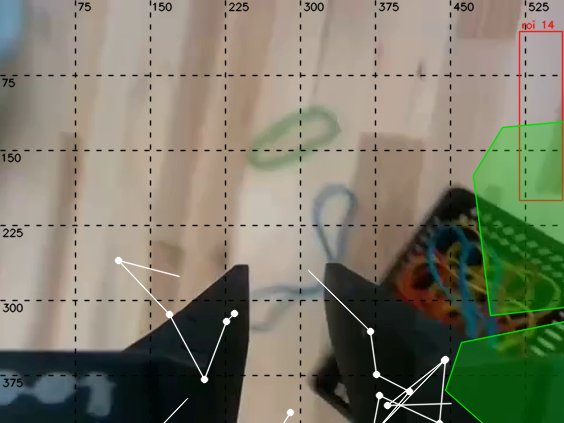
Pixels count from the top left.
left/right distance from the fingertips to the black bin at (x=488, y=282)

Right by 14.1 cm.

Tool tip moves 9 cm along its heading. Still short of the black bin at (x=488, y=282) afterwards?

Yes.

